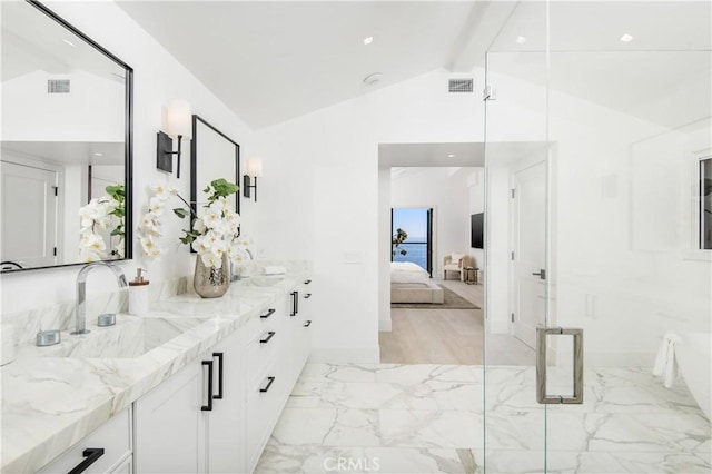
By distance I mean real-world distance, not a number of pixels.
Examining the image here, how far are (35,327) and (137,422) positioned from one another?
63 centimetres

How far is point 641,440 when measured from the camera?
1219 mm

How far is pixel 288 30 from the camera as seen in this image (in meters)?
2.08

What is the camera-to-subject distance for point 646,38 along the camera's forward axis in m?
1.21

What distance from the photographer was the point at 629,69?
4.05ft

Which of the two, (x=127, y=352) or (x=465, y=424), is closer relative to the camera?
(x=127, y=352)

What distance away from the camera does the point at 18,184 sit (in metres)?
1.11

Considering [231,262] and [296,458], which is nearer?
[296,458]

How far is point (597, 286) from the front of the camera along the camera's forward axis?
1320mm

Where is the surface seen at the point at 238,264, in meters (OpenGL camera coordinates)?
(-0.88, -0.20, -2.62)

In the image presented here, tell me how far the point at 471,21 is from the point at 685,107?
180 centimetres

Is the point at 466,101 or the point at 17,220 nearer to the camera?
the point at 17,220

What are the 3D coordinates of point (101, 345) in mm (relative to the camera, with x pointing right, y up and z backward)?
(-912, -389, -1258)

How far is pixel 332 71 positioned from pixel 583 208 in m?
2.12

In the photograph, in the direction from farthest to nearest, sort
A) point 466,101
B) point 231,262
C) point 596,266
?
point 466,101 → point 231,262 → point 596,266

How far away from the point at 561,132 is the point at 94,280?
1.95 metres

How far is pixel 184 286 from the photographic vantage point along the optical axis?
83.7 inches

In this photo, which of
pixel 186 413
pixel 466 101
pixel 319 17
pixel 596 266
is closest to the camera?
pixel 186 413

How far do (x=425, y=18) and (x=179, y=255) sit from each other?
224 cm

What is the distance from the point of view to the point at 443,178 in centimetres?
1014

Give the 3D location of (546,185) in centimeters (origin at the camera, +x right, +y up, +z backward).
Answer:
(77, 21, -141)

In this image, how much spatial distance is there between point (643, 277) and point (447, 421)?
158cm

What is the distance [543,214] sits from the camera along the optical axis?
55.7 inches
